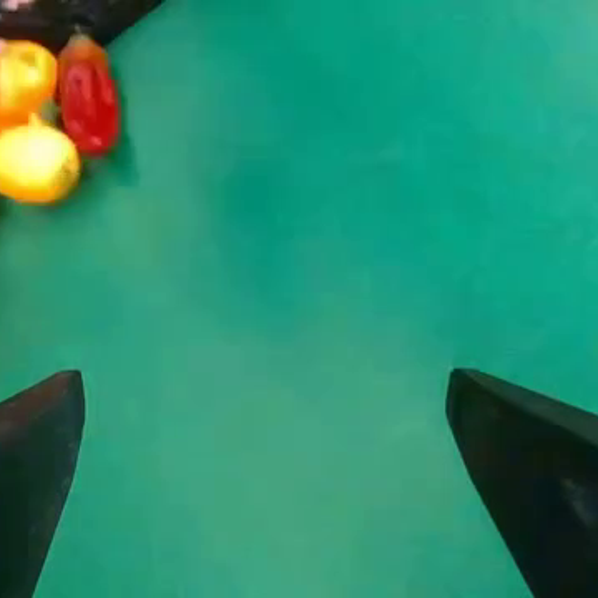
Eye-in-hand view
Input: Not the length, the width: how wide is the red pepper at (87, 90)? (Unit: mm)
Output: 44
Input: How far does the camera sit from the red pepper at (87, 90)? (Unit: mm)
Output: 419
